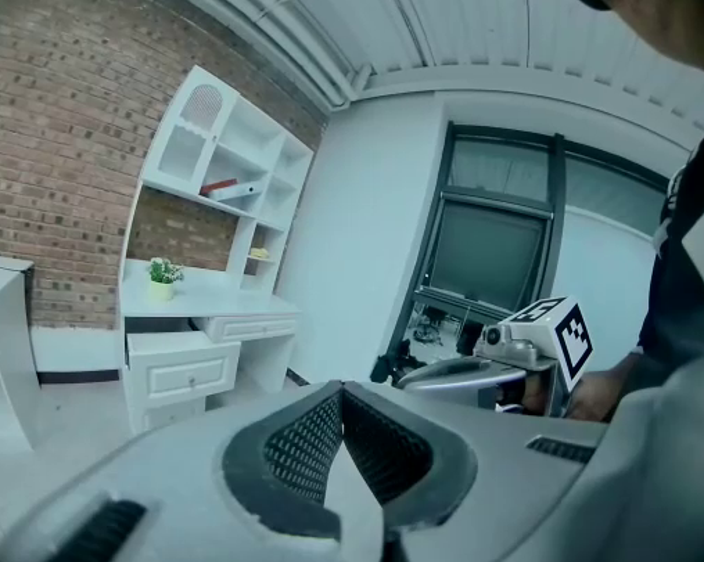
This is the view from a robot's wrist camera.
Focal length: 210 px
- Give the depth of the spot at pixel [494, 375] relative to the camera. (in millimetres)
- 144 mm
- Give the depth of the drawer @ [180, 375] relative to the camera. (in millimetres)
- 528 mm
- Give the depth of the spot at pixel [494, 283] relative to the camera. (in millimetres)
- 1443 mm
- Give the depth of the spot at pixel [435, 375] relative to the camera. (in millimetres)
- 169 mm
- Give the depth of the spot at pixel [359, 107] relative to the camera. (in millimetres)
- 1686 mm
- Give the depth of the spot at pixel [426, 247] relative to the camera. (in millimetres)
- 1561 mm
